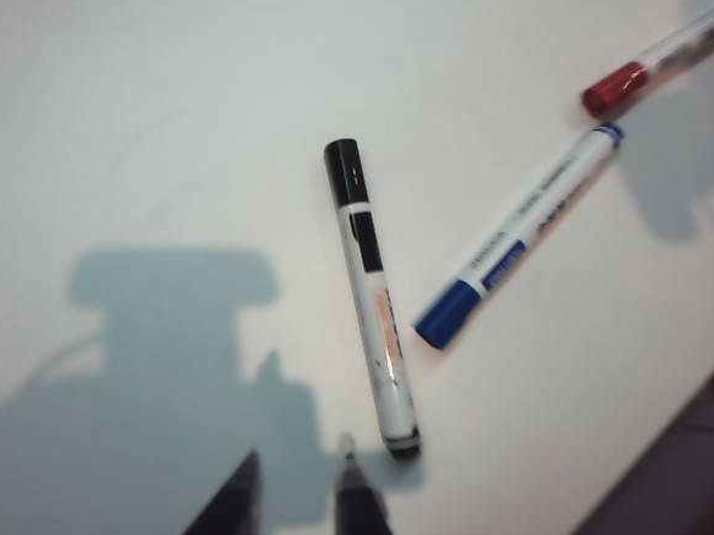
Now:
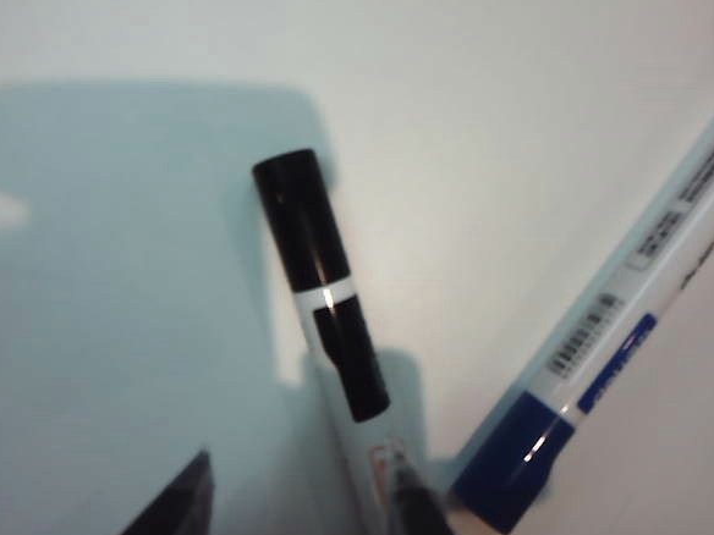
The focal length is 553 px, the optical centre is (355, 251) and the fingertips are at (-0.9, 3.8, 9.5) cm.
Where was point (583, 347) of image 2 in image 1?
[486, 255]
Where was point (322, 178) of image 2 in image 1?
[359, 154]
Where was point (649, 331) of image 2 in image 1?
[520, 250]
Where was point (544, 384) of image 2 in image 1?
[466, 274]
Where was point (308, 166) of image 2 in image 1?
[353, 146]
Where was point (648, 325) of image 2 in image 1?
[520, 247]
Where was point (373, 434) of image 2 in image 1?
[374, 281]
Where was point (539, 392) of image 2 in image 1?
[464, 278]
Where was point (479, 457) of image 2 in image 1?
[430, 310]
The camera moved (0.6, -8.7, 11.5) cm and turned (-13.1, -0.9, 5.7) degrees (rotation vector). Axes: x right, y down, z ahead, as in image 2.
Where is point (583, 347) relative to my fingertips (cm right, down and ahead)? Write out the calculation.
Match in image 1: (486, 255)
Lens distortion: small
Corrected for the turn = (486, 255) rotated by (13.1, 0.9, -5.7) degrees = (492, 112)
Parallax in y = 112 - 347 = -235 px
Pixels from centre = 112 - 251 = -139 px
Depth = (focal length × move down - pixels from centre × move ahead) / parallax = (553 × (-8.7) - (-139) × 11.5) / (-235) = (-4811.1 - (-1598.5)) / (-235) = -3212.6 / (-235) = 13.7 cm
Right of the camera = (x - centre x) × depth / focal length = (583 - 355) × 13.7 / 553 = 5.6 cm
Down from the camera = (y - centre y) × depth / focal length = (347 - 251) × 13.7 / 553 = 2.4 cm
From the fingertips = (right, down, depth) - fingertips = (5.6, 2.4, 13.7) - (-0.9, 3.8, 9.5) = (6.5, -1.4, 4.2) cm
Between the fingers? no
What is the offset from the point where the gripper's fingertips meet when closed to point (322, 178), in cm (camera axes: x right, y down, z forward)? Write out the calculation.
Match in image 1: (359, 154)
Lens distortion: small
Corrected for the turn = (359, 154) rotated by (13.1, 0.9, -5.7) degrees = (351, 16)
Parallax in y = 16 - 178 = -162 px
Pixels from centre = 16 - 251 = -235 px
Depth = (focal length × move down - pixels from centre × move ahead) / parallax = (553 × (-8.7) - (-235) × 11.5) / (-162) = (-4811.1 - (-2702.5)) / (-162) = -2108.6 / (-162) = 13.0 cm
Right of the camera = (x - centre x) × depth / focal length = (322 - 355) × 13.0 / 553 = -0.8 cm
Down from the camera = (y - centre y) × depth / focal length = (178 - 251) × 13.0 / 553 = -1.7 cm
From the fingertips = (right, down, depth) - fingertips = (-0.8, -1.7, 13.0) - (-0.9, 3.8, 9.5) = (0.1, -5.5, 3.5) cm
Between the fingers? no
